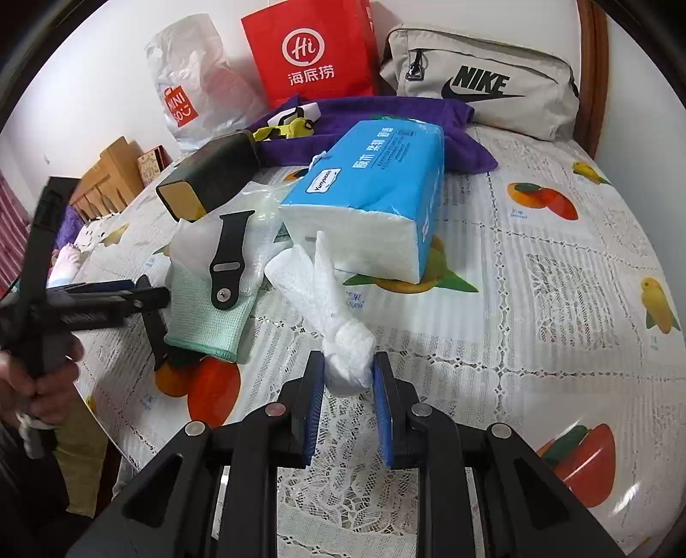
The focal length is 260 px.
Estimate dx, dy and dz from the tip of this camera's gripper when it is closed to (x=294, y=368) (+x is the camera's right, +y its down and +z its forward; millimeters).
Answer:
(-33, 8, 18)

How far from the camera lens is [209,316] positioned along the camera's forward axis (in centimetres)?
16.1

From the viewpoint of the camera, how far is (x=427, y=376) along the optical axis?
13.1cm

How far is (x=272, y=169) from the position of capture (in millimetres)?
312

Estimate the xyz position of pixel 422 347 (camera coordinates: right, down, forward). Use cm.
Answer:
(4.1, 3.1, 14.1)

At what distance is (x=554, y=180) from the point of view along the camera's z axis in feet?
0.73

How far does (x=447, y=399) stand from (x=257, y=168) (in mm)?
337

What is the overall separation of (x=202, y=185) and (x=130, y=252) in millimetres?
168

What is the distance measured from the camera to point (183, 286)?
16.8cm

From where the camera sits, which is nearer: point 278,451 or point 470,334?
point 278,451

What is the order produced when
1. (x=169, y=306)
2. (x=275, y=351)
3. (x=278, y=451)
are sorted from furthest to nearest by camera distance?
(x=169, y=306) > (x=275, y=351) > (x=278, y=451)

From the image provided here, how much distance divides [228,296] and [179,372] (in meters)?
0.07

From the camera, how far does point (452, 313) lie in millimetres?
151

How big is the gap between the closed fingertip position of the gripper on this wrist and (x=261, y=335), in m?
0.07

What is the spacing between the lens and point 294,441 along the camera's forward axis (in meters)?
0.07

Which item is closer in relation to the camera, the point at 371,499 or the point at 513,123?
the point at 371,499

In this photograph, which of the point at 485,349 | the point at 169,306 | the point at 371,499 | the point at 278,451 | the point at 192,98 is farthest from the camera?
the point at 192,98

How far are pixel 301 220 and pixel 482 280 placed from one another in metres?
0.12

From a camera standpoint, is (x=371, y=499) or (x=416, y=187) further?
(x=416, y=187)

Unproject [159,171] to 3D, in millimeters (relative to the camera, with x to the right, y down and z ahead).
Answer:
(-691, -436, 704)

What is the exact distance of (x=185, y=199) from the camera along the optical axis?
241 mm

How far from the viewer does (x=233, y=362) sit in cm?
15.5

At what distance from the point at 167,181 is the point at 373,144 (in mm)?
234

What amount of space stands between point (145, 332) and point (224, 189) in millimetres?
181

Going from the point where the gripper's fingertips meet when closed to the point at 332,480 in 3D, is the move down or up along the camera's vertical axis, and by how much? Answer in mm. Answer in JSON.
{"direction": "down", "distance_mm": 56}

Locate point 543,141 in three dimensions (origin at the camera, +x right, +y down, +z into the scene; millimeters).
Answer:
(324, -250, 296)

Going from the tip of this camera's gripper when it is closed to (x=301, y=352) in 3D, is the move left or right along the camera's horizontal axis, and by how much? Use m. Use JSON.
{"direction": "left", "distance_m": 0.029}
